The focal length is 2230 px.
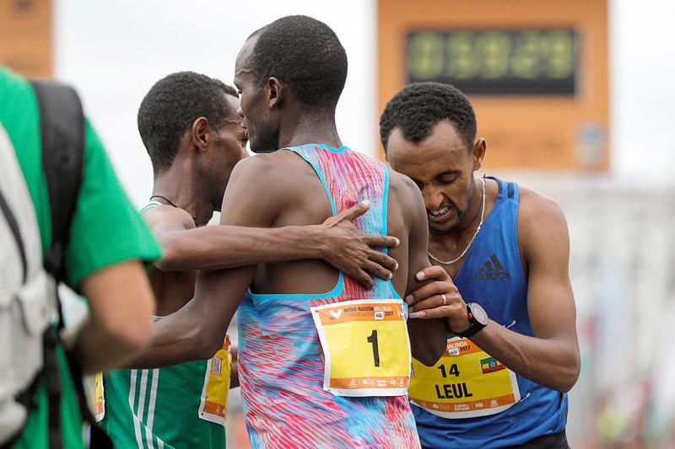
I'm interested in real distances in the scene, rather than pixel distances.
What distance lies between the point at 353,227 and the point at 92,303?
1.78 metres

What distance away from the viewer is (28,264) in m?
4.21

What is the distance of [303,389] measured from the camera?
5.81 meters

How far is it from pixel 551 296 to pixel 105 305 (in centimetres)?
384

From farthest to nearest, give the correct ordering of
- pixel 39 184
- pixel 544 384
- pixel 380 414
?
pixel 544 384 > pixel 380 414 > pixel 39 184

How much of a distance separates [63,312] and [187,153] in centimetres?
320

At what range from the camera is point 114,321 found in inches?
170

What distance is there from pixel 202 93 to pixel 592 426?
135 ft

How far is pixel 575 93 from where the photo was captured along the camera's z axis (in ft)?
101

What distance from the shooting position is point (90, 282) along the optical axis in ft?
14.2

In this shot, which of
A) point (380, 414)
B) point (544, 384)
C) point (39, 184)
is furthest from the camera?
point (544, 384)

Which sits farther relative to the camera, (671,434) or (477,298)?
(671,434)

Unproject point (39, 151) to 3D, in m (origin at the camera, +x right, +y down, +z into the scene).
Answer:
(-0.57, -0.14, 4.25)

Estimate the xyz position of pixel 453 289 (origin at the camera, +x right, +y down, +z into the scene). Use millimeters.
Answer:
(358, 201, 6895)

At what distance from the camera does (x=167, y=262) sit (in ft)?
20.0

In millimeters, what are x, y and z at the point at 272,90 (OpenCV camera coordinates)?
(-183, -380, 6336)

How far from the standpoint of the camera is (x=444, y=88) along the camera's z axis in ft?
27.6

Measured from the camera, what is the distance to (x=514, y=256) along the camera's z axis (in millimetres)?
8281

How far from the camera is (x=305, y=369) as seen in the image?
5.84 m

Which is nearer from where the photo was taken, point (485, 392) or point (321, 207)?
point (321, 207)

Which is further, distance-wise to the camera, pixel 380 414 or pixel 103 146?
pixel 380 414

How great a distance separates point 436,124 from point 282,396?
232 cm

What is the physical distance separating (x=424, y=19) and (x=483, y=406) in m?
22.0
